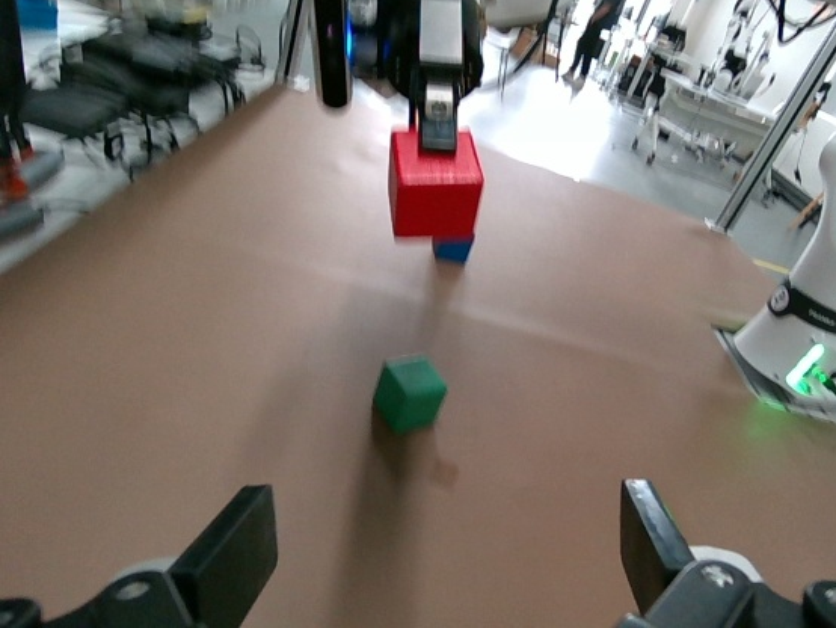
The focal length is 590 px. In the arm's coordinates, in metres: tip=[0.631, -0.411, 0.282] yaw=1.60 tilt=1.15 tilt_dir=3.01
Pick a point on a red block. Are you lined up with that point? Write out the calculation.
Red block: at (435, 183)
Where the gripper would land if lowered straight down: below the picture
Error right in the picture ≈ -0.021 m
Error up in the picture ≈ 0.197 m
Picture right, in the arm's axes = (cos(yaw), sin(yaw)) = (cos(1.60), sin(1.60)) = (-0.029, 1.000)
Picture up, in the arm's axes = (-sin(yaw), cos(yaw)) = (-1.000, -0.029)
Move = error right × picture right + error up × picture up = -0.021 × (-0.029, 1.000) + 0.197 × (-1.000, -0.029) = (-0.196, -0.027) m
Goal = tip + move = (0.631, -0.411) + (-0.196, -0.027) = (0.435, -0.438) m
Distance to move = √((-0.196)² + (-0.027)²) = 0.198 m
Lined up (within 0.02 m)? 0.198 ≥ 0.02, so no
